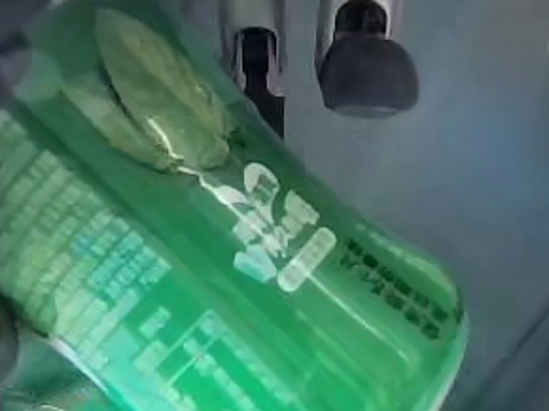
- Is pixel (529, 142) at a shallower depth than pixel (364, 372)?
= no
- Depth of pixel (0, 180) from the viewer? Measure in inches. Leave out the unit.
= 3.5
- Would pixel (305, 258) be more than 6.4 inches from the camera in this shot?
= no
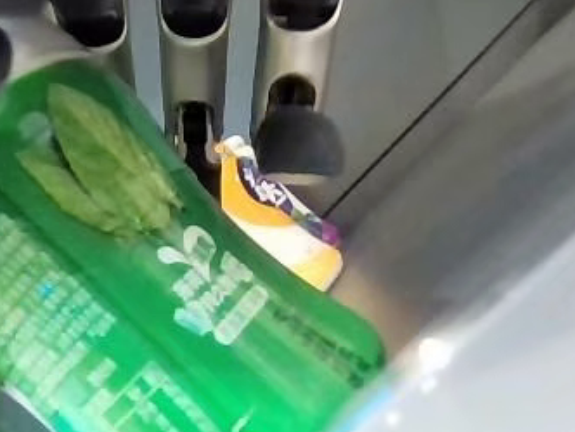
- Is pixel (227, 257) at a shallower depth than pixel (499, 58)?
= yes
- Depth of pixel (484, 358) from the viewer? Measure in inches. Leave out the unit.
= 3.7
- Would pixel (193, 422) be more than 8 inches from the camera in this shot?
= no
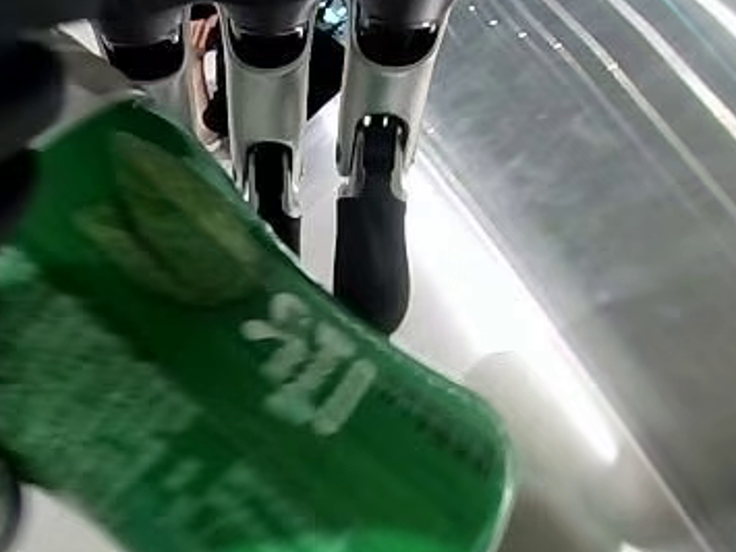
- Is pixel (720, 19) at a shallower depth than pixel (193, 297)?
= no
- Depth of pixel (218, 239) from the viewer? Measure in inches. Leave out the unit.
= 3.3
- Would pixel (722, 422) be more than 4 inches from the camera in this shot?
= yes
